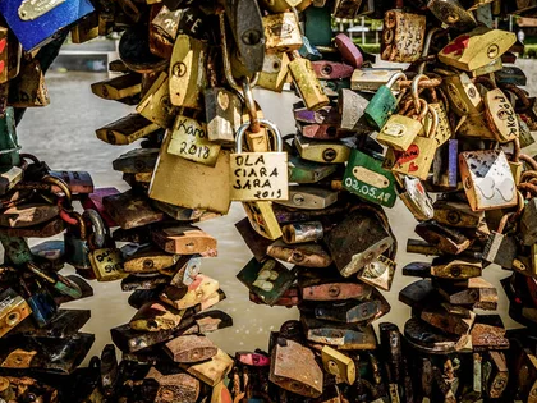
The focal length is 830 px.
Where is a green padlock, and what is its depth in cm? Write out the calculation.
Location: (370, 179)
Endpoints: (349, 159), (394, 204)
Apparent size = sqrt((394 - 349)^2 + (204 - 159)^2) = 64 px
Physical size ≈ 4.3 cm
Distance = focal length * physical size / apparent size = 830 * 4.3 / 64 = 55.8 cm
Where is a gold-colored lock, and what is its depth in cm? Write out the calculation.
Location: (192, 182)
Endpoints: (154, 173), (229, 191)
Apparent size = sqrt((229 - 154)^2 + (191 - 173)^2) = 77 px
Physical size ≈ 4.6 cm
Distance = focal length * physical size / apparent size = 830 * 4.6 / 77 = 49.6 cm
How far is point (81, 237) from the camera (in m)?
0.58
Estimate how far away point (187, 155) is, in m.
0.48
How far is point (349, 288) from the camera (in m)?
0.60
